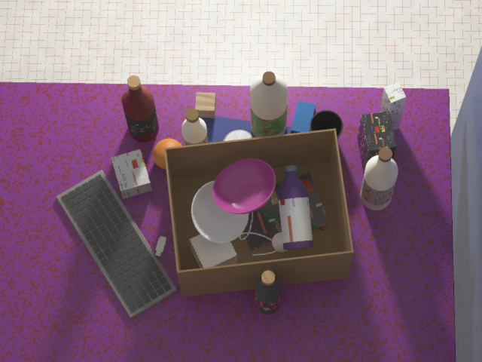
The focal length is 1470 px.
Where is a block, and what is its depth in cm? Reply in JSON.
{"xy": [303, 117], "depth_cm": 362.5}
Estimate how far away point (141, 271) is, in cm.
351.4
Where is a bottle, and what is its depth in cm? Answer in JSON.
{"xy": [268, 105], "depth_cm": 340.3}
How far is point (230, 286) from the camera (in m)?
3.463
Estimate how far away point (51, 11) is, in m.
4.499
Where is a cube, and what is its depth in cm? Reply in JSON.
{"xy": [205, 104], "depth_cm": 361.3}
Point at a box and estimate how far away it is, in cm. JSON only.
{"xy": [393, 103], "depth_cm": 344.6}
